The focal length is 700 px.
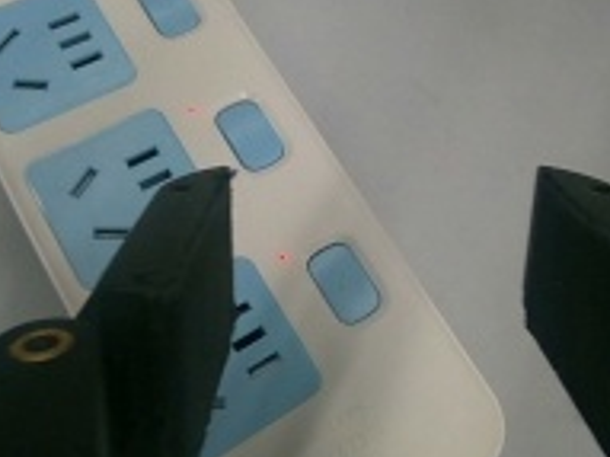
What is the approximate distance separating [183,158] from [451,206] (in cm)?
8.2

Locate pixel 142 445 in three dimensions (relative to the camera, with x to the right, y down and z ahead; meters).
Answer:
(-0.017, 0.023, 0.076)

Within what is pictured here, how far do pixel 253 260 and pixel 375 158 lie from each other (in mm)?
62

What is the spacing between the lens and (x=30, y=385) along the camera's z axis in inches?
2.59

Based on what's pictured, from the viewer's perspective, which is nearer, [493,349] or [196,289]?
[196,289]

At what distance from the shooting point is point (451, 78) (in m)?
0.215

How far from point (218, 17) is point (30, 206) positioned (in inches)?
2.63

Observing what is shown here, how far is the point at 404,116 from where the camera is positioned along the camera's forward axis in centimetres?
20.8

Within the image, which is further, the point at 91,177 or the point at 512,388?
the point at 512,388

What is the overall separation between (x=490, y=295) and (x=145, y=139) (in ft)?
0.336

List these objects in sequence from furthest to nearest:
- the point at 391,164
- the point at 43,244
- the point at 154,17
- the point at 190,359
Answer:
1. the point at 391,164
2. the point at 154,17
3. the point at 43,244
4. the point at 190,359

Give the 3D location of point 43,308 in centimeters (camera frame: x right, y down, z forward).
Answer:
(-6.5, 2.0, 17.6)

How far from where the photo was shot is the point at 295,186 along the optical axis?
164 millimetres

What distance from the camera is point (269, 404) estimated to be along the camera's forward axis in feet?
0.483

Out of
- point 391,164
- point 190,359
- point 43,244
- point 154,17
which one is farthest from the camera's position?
point 391,164

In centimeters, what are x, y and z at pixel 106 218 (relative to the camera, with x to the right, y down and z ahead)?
(-4.4, -0.2, 15.5)

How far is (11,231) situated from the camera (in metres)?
0.181

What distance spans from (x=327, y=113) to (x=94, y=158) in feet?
0.242

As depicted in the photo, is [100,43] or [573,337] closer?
[573,337]

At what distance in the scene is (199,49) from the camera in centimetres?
17.3

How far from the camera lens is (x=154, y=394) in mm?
75

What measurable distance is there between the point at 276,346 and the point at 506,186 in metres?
0.094

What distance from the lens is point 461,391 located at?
154 millimetres
